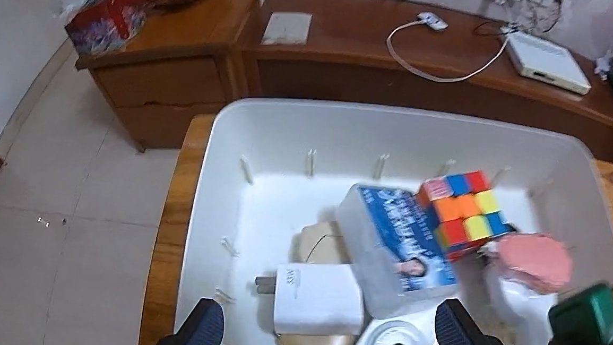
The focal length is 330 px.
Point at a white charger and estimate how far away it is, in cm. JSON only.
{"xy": [318, 299], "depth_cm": 19.4}
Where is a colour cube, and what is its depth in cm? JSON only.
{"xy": [459, 206], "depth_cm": 21.5}
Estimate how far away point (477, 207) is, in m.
0.22
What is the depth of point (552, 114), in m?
0.85
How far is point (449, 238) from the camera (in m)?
0.20
